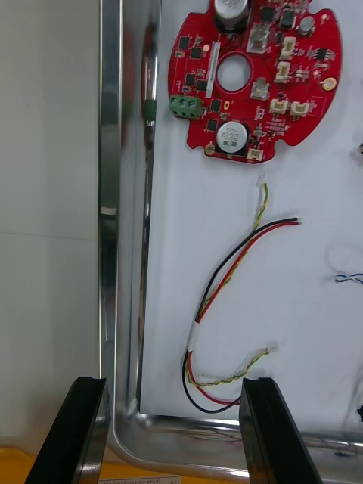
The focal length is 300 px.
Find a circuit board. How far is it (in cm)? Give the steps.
Location: (252, 76)
Edge pixels: (168, 82), (339, 82)
Span in the image = 339 − 168 = 171 px
Physical span ≈ 9.0 cm
Depth = focal length × physical span / span in the image = 300 × 9.0 / 171 = 15.8 cm
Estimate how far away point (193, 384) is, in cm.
22.5
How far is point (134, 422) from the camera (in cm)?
22.4
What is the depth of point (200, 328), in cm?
21.2
